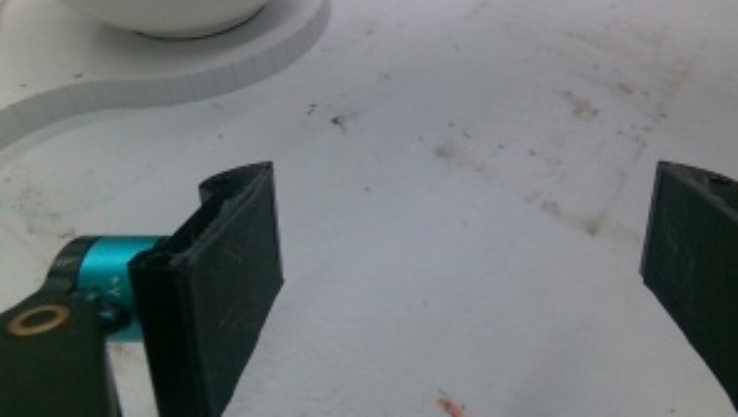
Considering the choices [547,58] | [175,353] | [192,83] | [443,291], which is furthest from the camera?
[547,58]

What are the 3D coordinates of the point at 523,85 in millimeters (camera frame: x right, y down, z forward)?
(77, -61, 262)

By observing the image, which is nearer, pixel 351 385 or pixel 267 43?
pixel 351 385

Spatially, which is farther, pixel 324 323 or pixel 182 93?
pixel 182 93

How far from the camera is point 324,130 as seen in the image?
242 mm

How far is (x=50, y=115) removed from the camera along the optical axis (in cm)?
24.5

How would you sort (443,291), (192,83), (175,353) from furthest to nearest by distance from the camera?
(192,83) → (443,291) → (175,353)

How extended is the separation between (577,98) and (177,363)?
23.3 centimetres

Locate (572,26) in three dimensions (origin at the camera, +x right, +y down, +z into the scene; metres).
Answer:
(0.117, -0.105, 0.297)

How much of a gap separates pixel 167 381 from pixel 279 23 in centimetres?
23.2

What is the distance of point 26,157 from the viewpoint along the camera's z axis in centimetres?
23.4

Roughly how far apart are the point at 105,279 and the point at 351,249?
0.404 ft

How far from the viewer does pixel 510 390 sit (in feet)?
0.541

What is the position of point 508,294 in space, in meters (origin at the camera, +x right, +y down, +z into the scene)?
(0.049, 0.030, 0.186)

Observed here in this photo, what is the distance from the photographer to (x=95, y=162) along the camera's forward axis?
0.231m

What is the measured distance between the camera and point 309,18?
11.02 inches

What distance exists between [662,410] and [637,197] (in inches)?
3.49

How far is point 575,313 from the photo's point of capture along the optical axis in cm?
18.1

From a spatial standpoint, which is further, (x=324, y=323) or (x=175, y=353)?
(x=324, y=323)

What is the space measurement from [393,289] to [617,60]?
185mm

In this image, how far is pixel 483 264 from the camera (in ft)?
0.639

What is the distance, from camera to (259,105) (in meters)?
0.254

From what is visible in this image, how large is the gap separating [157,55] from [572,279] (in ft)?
0.684
